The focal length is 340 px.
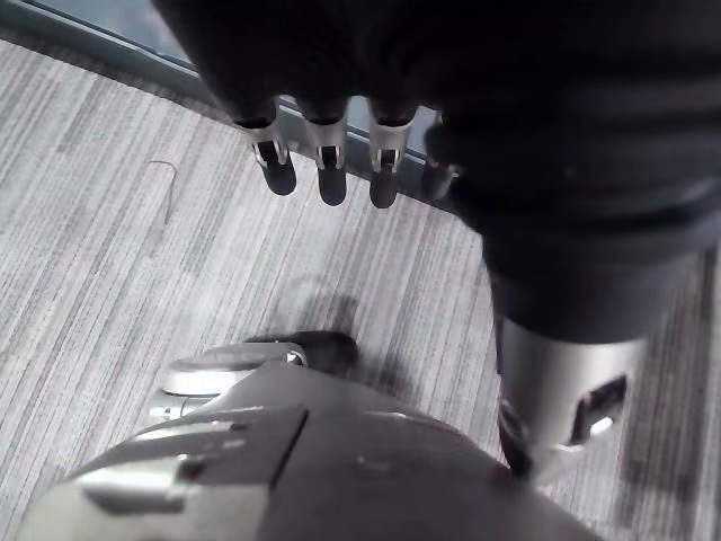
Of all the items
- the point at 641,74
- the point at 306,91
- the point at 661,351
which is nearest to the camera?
the point at 641,74

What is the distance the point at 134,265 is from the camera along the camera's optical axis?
54.6 cm

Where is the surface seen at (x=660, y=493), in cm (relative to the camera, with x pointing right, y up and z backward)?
(52.1, -38.2, -60.8)

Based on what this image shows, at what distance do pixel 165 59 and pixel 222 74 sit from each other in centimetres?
52.5

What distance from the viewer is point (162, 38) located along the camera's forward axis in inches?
18.81

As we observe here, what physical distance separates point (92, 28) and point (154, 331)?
437mm

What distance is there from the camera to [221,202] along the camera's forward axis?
577 mm

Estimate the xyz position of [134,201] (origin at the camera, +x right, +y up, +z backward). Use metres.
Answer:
(-0.385, 0.130, -0.559)

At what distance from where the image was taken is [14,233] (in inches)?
20.74

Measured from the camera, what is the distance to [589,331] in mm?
65

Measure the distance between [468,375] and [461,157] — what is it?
1.890 feet

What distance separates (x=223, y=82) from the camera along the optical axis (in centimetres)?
9.2

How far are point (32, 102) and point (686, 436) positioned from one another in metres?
1.288

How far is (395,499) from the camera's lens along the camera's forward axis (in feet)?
0.261

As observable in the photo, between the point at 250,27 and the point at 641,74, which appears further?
the point at 250,27

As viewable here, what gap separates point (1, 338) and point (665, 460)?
1119mm

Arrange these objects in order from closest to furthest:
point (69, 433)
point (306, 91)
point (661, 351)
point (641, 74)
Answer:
point (641, 74)
point (306, 91)
point (69, 433)
point (661, 351)

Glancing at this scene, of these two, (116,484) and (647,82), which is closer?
(647,82)

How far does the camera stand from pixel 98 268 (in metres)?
0.537

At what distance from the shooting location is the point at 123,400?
1.696ft

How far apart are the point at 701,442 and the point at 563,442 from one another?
835 mm

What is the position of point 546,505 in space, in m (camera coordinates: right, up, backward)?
(0.047, -0.059, -0.090)

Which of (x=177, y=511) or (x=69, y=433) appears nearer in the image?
(x=177, y=511)
